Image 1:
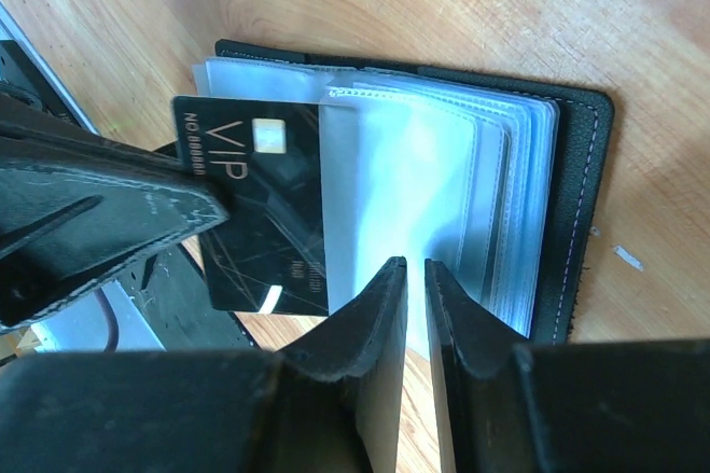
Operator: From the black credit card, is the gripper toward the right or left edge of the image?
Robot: right
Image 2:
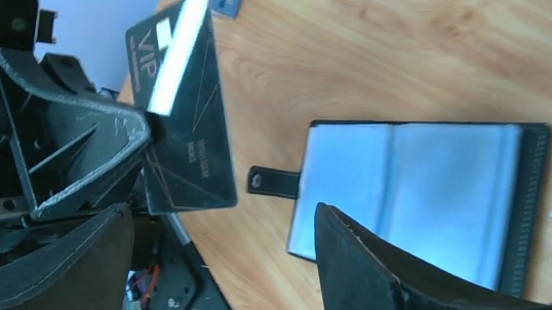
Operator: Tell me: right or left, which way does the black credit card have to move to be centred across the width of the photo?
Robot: right
